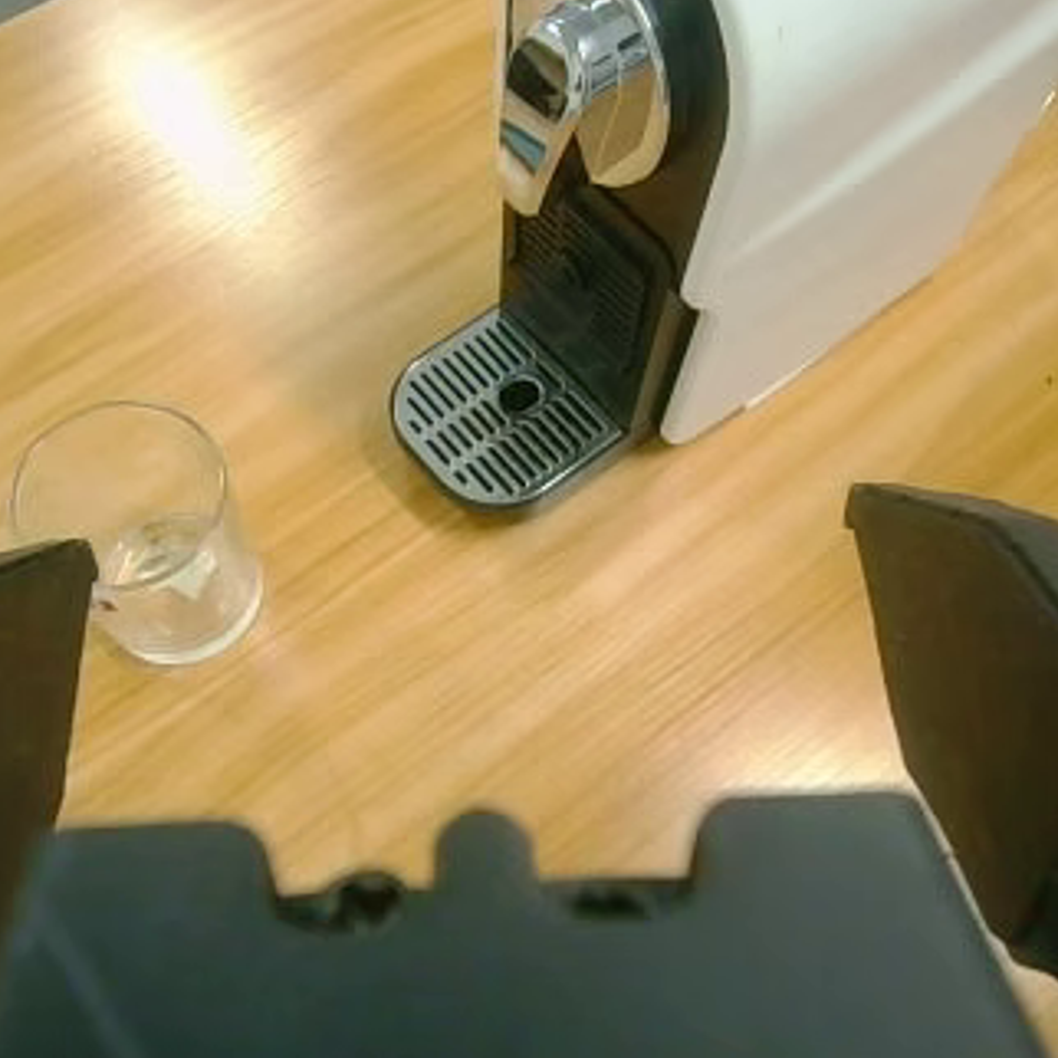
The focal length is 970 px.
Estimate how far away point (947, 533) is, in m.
0.10
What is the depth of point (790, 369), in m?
0.43
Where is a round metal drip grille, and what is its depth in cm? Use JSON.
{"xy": [487, 412], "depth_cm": 40.6}
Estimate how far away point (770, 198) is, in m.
0.29
